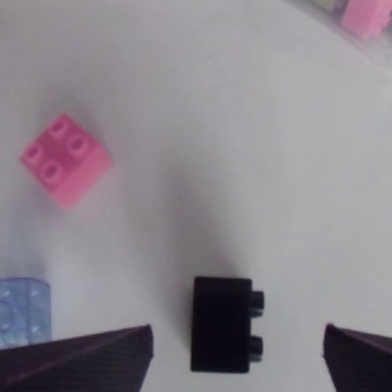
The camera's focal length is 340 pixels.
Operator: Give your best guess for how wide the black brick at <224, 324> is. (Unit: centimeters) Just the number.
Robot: 1.9
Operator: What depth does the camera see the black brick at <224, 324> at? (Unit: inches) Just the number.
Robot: 4.3
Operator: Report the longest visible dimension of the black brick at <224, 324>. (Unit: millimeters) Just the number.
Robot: 31
